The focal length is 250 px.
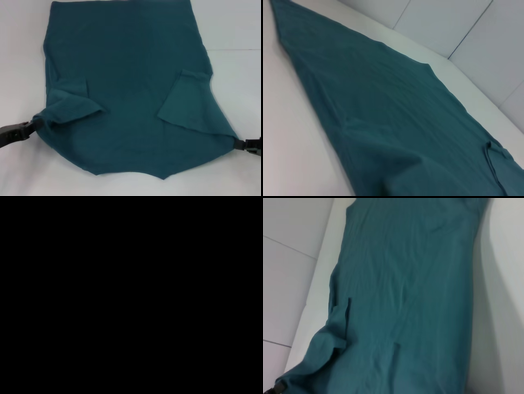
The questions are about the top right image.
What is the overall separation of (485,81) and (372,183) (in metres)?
0.978

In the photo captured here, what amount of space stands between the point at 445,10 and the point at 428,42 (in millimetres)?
158

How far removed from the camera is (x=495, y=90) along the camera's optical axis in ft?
3.532

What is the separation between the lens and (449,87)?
2.759 ft

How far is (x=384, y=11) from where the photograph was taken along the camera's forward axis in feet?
3.316

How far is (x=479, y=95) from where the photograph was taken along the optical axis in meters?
1.035

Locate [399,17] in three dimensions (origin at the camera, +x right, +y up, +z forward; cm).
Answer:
(3.4, 34.7, 105.1)

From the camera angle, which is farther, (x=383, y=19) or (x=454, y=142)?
(x=383, y=19)

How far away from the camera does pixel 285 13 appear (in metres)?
0.514

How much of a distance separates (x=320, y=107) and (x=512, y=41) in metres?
0.997

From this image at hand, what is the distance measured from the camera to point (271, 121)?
0.265 m

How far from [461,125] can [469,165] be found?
0.160 m

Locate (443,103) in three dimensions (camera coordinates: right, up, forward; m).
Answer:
(0.138, -0.010, 0.651)

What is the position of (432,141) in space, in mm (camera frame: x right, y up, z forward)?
(72, -74, 438)

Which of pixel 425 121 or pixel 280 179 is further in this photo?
pixel 425 121

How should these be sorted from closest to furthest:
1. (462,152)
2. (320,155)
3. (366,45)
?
(320,155) < (462,152) < (366,45)

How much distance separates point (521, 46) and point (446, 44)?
0.338 meters

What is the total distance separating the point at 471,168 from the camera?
1.450ft

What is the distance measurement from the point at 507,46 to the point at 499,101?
0.245 m

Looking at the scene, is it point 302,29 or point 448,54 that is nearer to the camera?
point 302,29

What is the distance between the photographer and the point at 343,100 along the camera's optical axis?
37.5cm

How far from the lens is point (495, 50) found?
3.672 feet

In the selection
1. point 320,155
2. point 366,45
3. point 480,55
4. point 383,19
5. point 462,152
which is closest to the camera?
point 320,155
